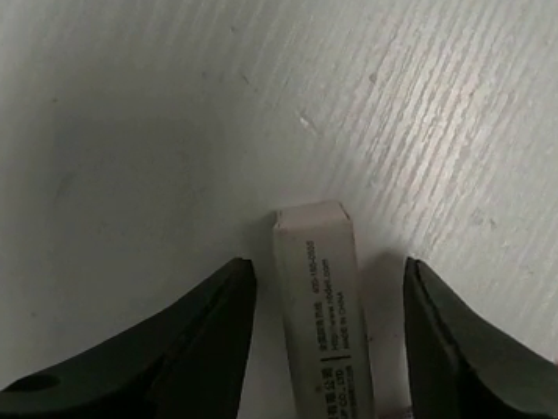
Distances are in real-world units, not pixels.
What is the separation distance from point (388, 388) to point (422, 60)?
0.084 metres

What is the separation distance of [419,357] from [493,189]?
0.051m

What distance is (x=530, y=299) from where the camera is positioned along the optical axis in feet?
0.503

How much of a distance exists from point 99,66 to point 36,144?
2.3cm

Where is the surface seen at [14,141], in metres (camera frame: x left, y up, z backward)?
(0.061, 0.016, -0.150)

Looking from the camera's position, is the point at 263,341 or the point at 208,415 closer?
the point at 208,415

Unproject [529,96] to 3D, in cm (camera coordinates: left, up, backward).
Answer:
(-6.3, 2.8, -14.7)

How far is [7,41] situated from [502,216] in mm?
125

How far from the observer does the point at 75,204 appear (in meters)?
0.152

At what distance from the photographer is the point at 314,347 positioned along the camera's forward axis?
0.139m

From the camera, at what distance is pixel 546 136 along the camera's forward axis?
14.8 cm

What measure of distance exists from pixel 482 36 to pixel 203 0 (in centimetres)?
6.7

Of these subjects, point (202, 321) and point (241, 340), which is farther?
point (241, 340)

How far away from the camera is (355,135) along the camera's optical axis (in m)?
0.149

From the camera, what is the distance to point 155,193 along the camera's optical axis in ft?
0.496

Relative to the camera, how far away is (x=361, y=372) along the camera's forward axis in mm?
140

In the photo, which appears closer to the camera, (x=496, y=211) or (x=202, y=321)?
(x=202, y=321)

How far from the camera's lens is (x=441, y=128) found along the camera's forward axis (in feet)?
0.486

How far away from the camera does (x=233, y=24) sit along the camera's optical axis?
146 millimetres

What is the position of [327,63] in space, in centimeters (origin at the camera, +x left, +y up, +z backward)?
(-1.2, 3.5, -14.7)

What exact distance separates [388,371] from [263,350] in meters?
0.033
